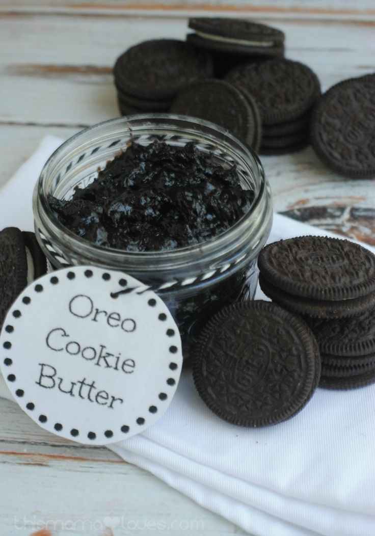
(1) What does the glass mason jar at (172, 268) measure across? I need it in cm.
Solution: 8.4 cm.
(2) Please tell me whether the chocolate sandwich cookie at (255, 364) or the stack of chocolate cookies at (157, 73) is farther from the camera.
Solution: The stack of chocolate cookies.
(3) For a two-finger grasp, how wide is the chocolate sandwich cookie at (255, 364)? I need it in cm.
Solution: 4.3 cm.
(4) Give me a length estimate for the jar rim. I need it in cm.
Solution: 8.0 cm.
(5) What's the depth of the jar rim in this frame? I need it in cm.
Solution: 31.7 cm.
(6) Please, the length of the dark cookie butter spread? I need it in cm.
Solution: 6.9 cm.
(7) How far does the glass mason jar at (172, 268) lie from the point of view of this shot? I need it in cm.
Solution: 32.1 cm.
